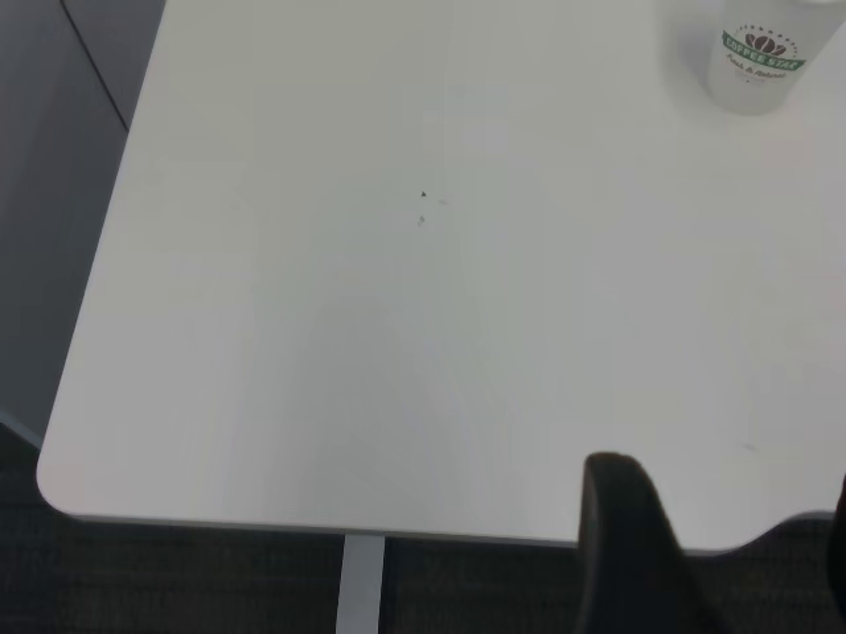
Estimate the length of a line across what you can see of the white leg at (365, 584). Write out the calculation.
Physical size: about 5.9 cm
Edges: (340, 583), (381, 586)
Apparent size = sqrt((381 - 340)^2 + (586 - 583)^2) = 41 px
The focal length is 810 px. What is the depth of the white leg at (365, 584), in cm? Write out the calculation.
Distance from the camera = focal length * physical size / apparent size = 810 * 5.9 / 41 = 116.6 cm
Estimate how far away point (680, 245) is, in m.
0.546
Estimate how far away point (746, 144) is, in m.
0.580
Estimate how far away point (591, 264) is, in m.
0.540
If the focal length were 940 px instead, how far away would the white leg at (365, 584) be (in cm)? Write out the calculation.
Distance from the camera = focal length * physical size / apparent size = 940 * 5.9 / 41 = 135.3 cm
